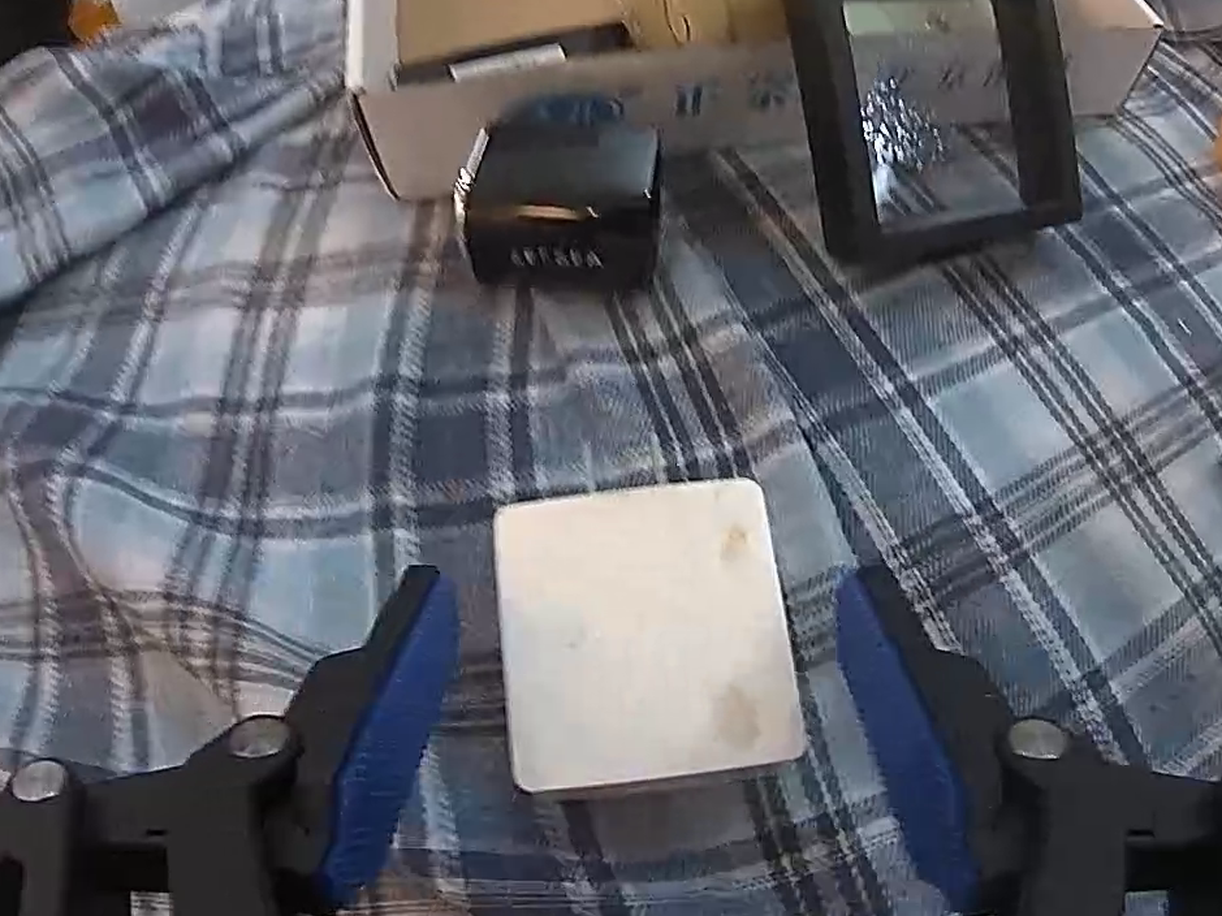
[request] Find the true width of the white square box at pixel x=637, y=601.
[reply] Approx. 4.4 centimeters.
[request] Tell me the distance from the viewpoint to the white square box at pixel x=637, y=601.
[reply] Approx. 12.2 centimeters.
